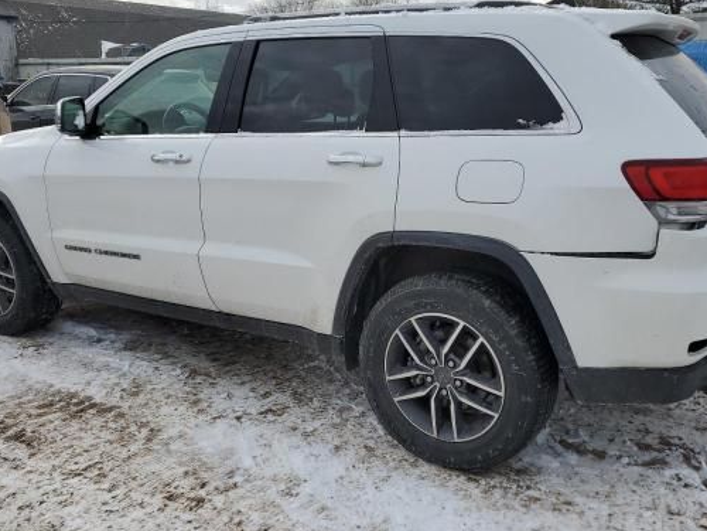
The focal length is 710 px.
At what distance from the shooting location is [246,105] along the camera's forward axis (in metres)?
3.43

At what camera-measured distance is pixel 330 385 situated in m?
3.85

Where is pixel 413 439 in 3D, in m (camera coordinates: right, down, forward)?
(0.25, 0.73, 3.01)

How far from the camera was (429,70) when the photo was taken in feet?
9.57

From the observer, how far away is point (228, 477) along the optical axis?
2.97 m

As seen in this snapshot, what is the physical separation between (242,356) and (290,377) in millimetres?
455

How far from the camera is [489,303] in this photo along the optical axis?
272 centimetres

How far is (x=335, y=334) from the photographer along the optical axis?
3184 millimetres

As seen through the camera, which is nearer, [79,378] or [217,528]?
[217,528]

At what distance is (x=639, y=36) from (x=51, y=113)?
971 centimetres

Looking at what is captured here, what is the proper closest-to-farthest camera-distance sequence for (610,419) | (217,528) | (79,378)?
1. (217,528)
2. (610,419)
3. (79,378)

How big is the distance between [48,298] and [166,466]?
1.99 meters

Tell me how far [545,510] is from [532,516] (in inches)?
2.7

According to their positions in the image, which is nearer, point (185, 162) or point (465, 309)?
point (465, 309)

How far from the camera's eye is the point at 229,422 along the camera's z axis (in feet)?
11.3

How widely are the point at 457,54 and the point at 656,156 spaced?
2.99 feet

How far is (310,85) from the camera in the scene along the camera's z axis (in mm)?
3271

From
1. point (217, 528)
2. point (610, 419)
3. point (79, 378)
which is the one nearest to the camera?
point (217, 528)

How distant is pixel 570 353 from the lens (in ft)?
8.57

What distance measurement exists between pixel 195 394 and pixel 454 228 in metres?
1.79

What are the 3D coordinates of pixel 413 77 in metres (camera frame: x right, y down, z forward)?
(0.25, -0.79, 2.95)

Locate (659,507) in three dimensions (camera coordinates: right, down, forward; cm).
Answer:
(116, 92, 269)
